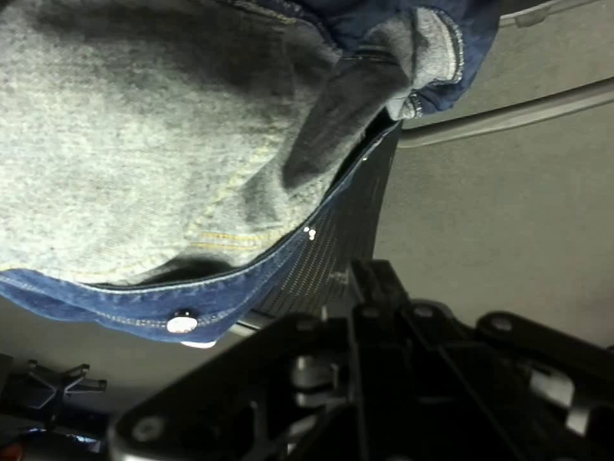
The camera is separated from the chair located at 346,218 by 482 mm.
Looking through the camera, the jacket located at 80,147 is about 188 mm away.
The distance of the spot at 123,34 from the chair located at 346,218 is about 329 mm.
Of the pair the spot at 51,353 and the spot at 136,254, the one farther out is the spot at 51,353.
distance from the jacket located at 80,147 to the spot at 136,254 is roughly 57 mm
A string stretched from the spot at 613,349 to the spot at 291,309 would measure 3039 mm.
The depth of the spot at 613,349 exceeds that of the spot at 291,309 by 2393 mm.
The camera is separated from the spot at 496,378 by 95 mm.
